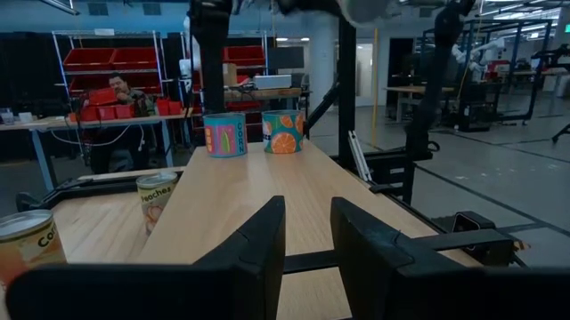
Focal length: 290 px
Q1. left or right: gripper position relative to the can @ x=30, y=243 in the image?
A1. Right

Q2. Is the tool center point of the end effector to the left of the lid @ x=20, y=221? (Y/N)
A2. N

Q3. Gripper should back off from the lid @ x=20, y=221. Down or up in the image?
A3. Up

